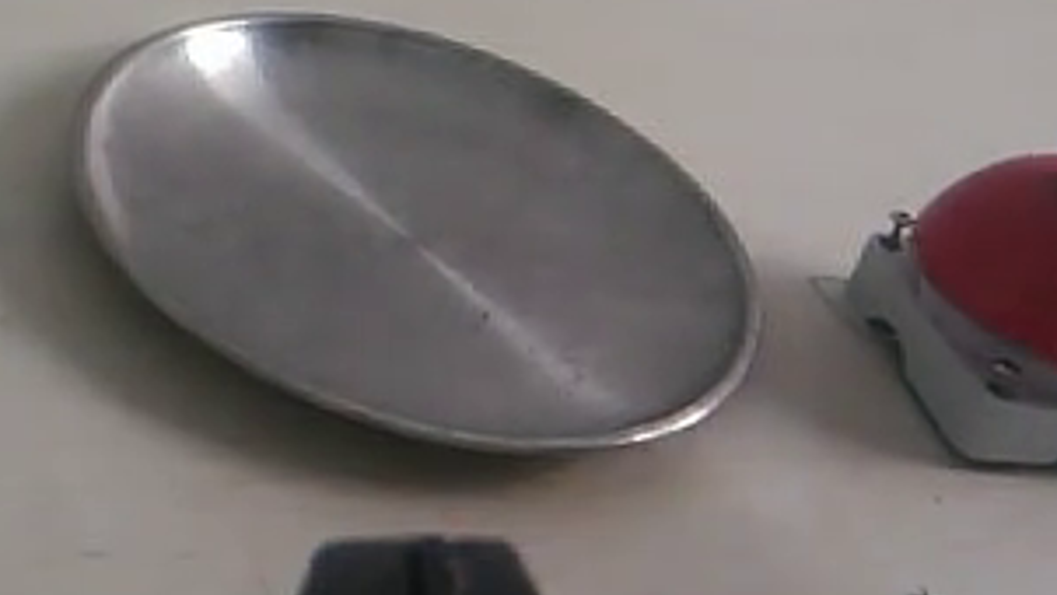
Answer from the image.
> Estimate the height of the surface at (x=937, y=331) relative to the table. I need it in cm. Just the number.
2.2
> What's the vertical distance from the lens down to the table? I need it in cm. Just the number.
27.3
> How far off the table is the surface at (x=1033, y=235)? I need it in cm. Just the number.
5.7
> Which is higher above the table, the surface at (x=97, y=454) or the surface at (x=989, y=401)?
surface at (x=989, y=401)
